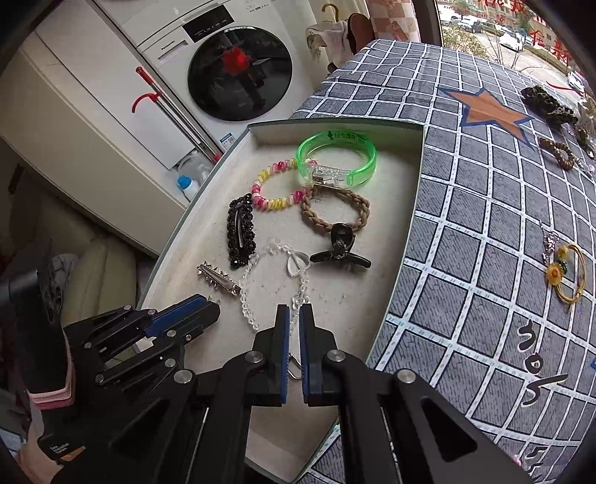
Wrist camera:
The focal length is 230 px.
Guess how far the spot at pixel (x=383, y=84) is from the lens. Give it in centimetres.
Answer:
25.3 centimetres.
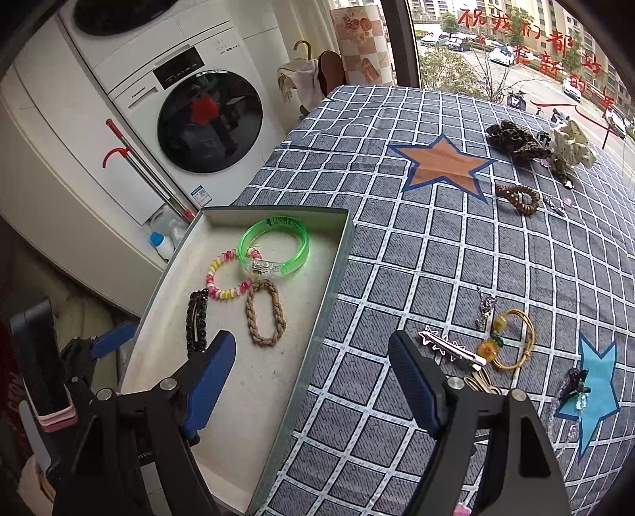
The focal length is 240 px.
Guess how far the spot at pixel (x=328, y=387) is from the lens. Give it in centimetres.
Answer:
18.5 centimetres.
